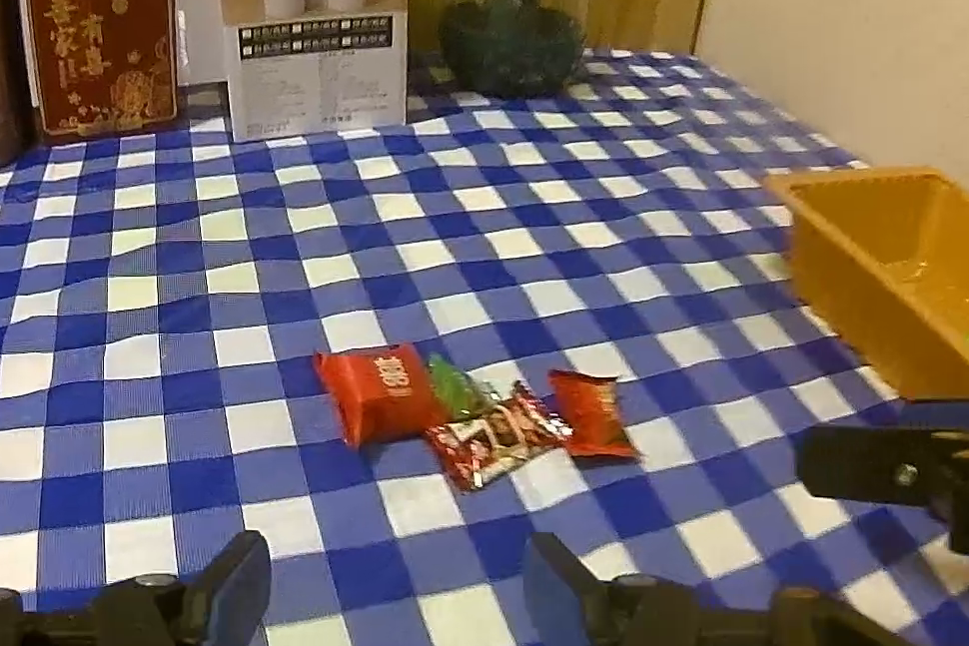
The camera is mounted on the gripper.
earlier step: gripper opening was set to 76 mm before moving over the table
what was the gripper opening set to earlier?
76 mm
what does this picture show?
a few small wrapped snacks sit on a checked tablecloth, with dark gripper parts at the edges of the view.
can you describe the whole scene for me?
a table is covered with a blue and white checked cloth, and a little group of shiny wrapped packets lies near the middle. a yellow-orange plastic container is on the right, and a white box, a red panel with gold writing and a dark green bowl-like thing are at the back. dark gripper parts poke in from the bottom and right edges.
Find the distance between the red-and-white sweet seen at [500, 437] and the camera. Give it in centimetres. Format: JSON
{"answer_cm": 31.1}
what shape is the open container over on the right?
rectangular, like a tray
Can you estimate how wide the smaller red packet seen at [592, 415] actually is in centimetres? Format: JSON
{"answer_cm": 2.6}
